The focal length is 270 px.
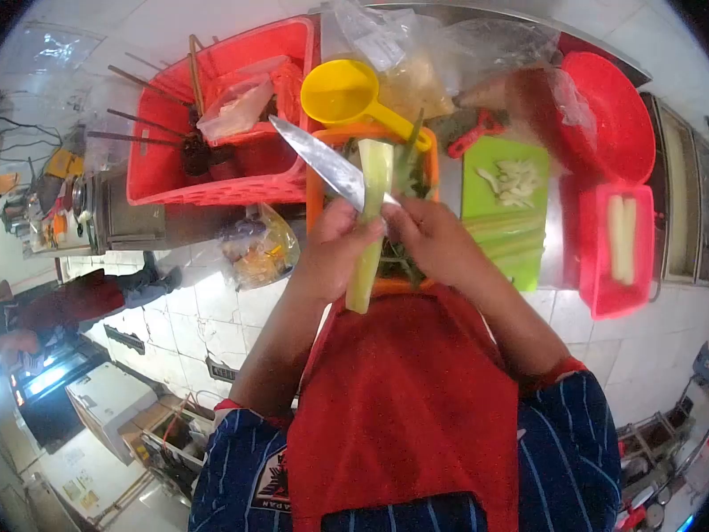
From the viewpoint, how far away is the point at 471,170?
1.626 ft

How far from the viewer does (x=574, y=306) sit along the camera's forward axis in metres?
1.258

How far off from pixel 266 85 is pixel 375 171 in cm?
58.0

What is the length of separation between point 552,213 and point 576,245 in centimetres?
10.3

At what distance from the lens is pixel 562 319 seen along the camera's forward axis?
50.00 inches

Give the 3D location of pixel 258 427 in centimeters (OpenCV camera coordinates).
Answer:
(-12.7, 21.1, 29.6)

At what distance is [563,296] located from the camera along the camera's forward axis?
1.275m

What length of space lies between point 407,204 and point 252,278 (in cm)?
94.8

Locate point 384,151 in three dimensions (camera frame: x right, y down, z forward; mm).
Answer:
(33, -122, 273)

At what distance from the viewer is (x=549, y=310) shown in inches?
50.49

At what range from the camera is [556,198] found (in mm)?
473

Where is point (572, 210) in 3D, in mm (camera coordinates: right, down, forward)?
(495, -132, 463)

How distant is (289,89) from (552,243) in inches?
27.93

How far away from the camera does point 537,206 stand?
0.483 m

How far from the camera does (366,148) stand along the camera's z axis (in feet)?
0.857

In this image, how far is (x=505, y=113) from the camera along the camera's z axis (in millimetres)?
466
